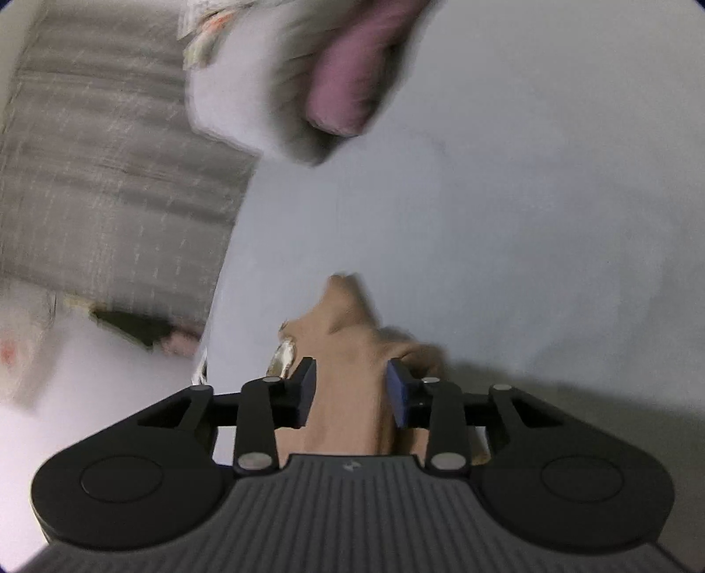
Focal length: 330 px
The z-distance from the camera to the duvet located at (264, 88) is 31 centimeters.
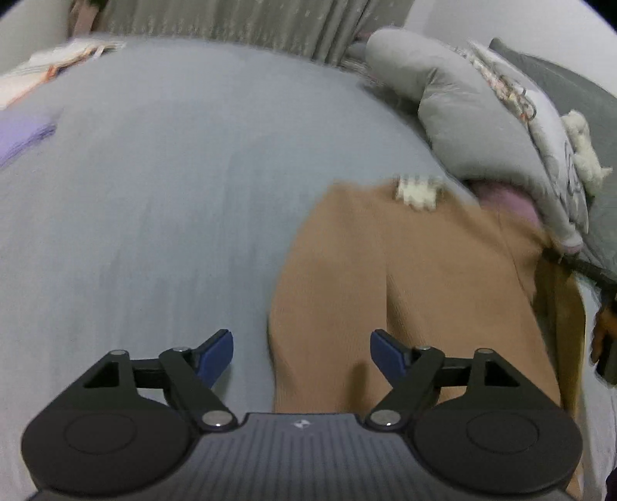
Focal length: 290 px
The z-distance from the camera to pixel (278, 233) is 27 centimeters.
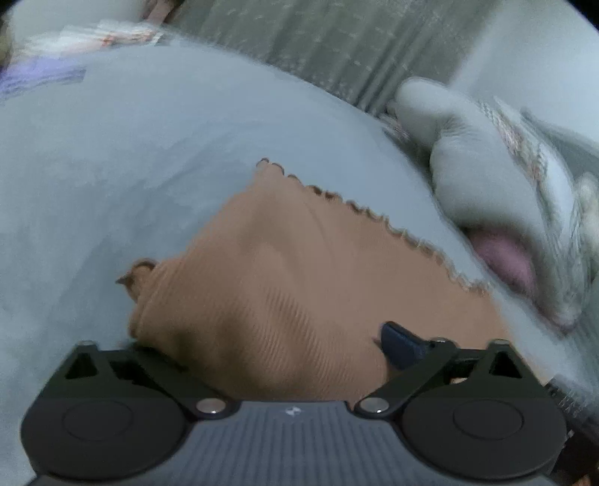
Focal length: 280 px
The z-distance from the camera to the grey bed located at (131, 168) is 20 centimeters.
